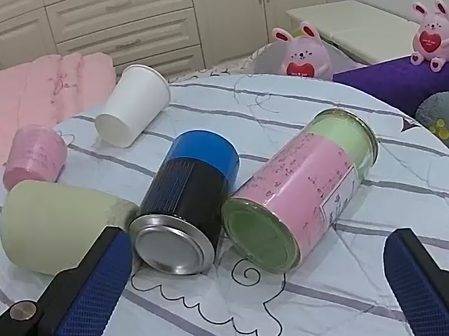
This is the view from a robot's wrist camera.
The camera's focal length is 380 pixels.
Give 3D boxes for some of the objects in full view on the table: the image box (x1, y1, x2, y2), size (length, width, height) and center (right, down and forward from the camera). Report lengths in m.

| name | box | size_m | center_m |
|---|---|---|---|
| pink cylindrical can | [222, 109, 377, 272] | [0.131, 0.060, 0.062] | [0.067, 0.018, 0.280] |

